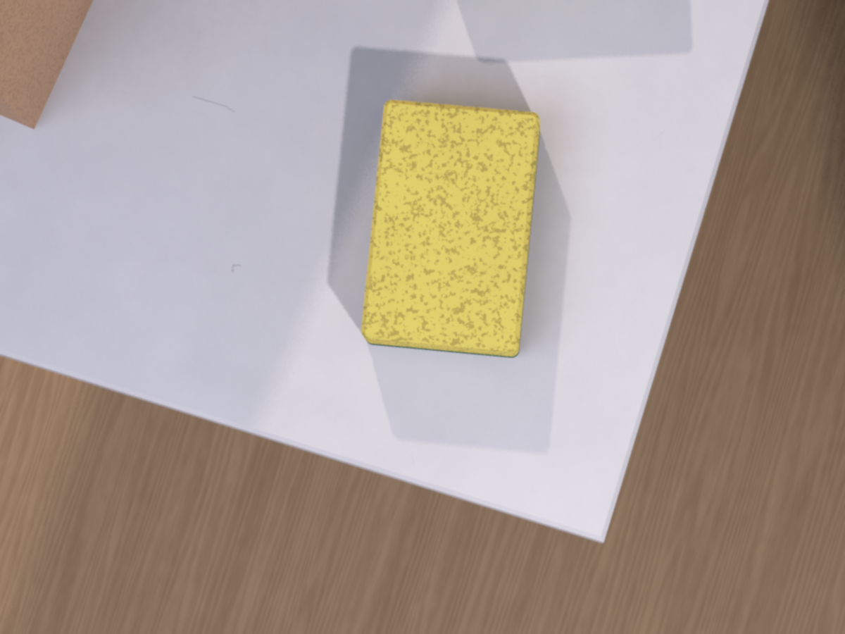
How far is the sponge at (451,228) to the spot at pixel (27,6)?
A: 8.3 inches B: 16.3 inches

A

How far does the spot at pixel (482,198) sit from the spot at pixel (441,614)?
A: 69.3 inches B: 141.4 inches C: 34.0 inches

C

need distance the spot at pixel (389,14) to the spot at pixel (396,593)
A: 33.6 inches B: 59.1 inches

A

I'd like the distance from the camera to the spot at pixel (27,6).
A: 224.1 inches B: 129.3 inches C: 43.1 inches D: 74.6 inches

C

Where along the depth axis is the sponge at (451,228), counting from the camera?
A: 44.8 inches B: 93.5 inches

A

